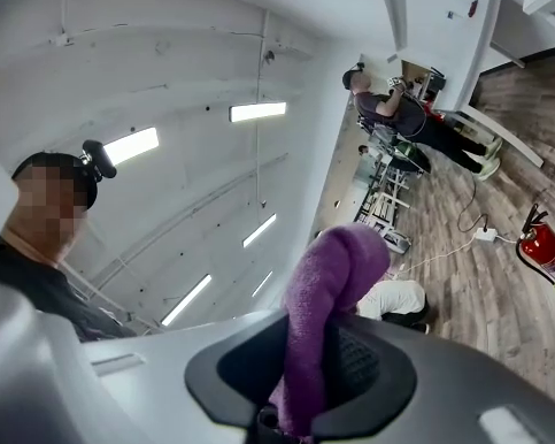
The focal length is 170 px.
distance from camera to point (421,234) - 2.035 m
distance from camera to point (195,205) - 2.996 m
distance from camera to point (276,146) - 4.176 m
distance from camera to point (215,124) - 2.543 m
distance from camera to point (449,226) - 1.334 m
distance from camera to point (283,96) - 3.080 m
